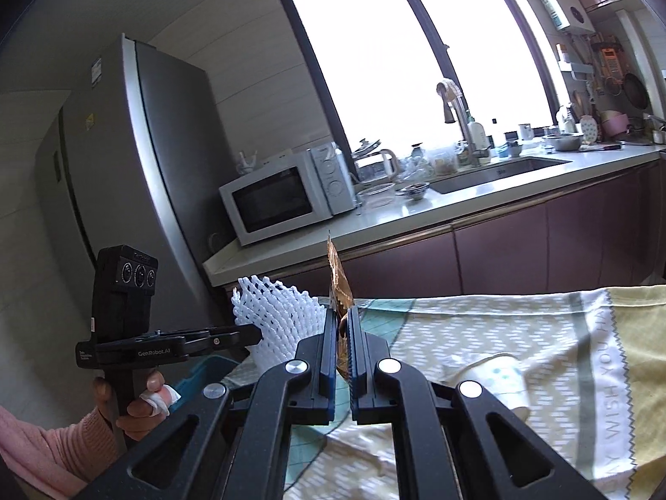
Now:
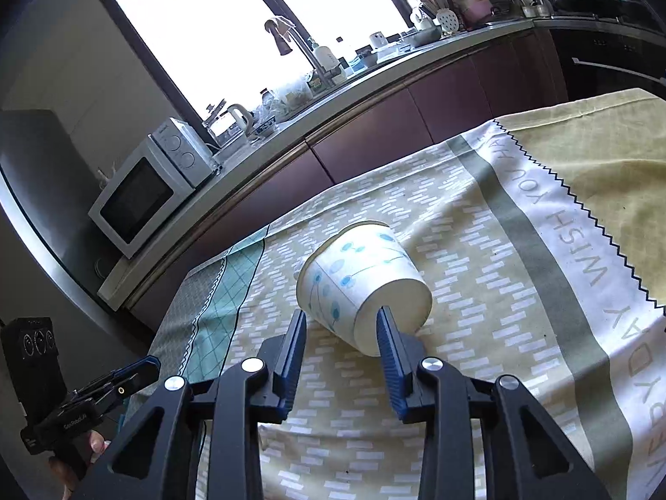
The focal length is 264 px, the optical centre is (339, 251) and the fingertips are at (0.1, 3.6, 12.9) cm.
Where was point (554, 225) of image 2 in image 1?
[606, 394]
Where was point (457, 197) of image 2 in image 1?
[561, 352]
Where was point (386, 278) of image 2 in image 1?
[516, 404]
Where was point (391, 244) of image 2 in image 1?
[520, 378]
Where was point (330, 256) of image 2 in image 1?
[485, 372]
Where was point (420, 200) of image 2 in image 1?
[538, 341]
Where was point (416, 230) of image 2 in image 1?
[531, 367]
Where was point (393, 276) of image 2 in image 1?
[519, 403]
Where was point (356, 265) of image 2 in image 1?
[501, 388]
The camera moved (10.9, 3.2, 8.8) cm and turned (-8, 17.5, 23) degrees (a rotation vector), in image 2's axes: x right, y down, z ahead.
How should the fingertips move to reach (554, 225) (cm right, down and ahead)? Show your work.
Same point in image 1: (606, 394)
Lens distortion: too large to triangulate
Depth ≈ 14.1 cm
Right of the camera ≈ 15.5 cm
Down from the camera ≈ -1.9 cm
Offset = (right, down, depth) - fingertips = (15.5, -1.9, 14.1) - (0.1, 3.6, 12.9) = (15.4, -5.5, 1.2) cm
Would the fingertips close on that exact spot? no
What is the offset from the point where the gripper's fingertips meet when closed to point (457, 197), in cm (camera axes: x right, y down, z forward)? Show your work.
Same point in image 1: (561, 352)
Lens distortion: too large to triangulate
Depth ≈ 20.6 cm
Right of the camera ≈ 10.1 cm
Down from the camera ≈ -4.6 cm
Offset = (right, down, depth) - fingertips = (10.1, -4.6, 20.6) - (0.1, 3.6, 12.9) = (10.0, -8.2, 7.7) cm
Would the fingertips close on that exact spot? no
